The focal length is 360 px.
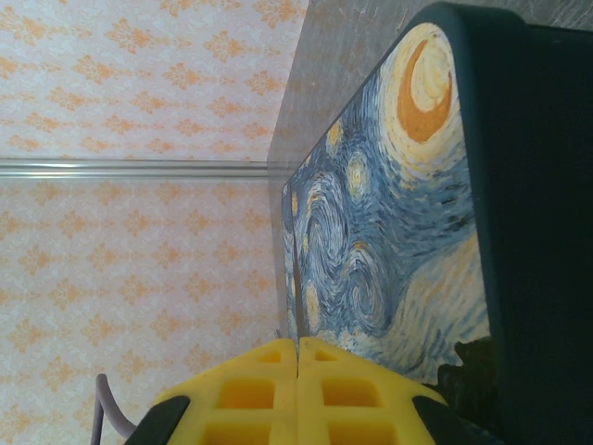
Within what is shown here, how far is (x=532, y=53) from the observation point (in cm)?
6.2

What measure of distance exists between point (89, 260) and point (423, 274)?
2.607 feet

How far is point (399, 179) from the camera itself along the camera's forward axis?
85mm

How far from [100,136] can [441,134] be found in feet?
2.48

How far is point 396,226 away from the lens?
0.09m

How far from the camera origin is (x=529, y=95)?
0.200 ft

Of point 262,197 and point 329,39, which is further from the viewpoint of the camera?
point 262,197

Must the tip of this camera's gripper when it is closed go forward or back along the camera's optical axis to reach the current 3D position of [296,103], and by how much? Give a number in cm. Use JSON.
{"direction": "forward", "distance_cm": 41.4}

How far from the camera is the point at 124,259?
742mm

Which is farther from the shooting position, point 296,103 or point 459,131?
point 296,103

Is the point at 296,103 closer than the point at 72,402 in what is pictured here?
Yes

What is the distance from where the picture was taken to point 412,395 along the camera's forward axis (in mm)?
64

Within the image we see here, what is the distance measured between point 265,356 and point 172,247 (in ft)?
2.42

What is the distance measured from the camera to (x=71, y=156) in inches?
29.43

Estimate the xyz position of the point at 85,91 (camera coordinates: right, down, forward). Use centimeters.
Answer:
(-33.9, -20.3, 56.7)

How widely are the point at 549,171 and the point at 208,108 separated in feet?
2.10

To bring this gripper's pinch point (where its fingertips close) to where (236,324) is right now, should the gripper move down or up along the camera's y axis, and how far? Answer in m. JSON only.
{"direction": "down", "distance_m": 0.180}

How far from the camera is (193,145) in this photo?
0.75 m

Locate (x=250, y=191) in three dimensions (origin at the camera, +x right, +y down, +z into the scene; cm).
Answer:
(-11.6, -6.5, 84.6)

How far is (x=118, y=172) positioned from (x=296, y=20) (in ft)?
1.69

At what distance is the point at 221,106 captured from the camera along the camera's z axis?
634 millimetres

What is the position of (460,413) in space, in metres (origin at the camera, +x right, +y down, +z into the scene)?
(0.031, 0.037, 0.069)

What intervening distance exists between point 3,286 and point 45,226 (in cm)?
13.2

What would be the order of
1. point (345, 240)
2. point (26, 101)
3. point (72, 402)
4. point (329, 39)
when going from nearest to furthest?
1. point (345, 240)
2. point (329, 39)
3. point (26, 101)
4. point (72, 402)

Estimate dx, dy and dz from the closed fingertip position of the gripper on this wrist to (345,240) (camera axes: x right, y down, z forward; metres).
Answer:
(0.015, -0.028, 0.027)

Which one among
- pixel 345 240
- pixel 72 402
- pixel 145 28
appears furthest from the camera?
pixel 72 402

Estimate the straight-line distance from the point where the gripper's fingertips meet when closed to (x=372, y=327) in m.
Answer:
0.02
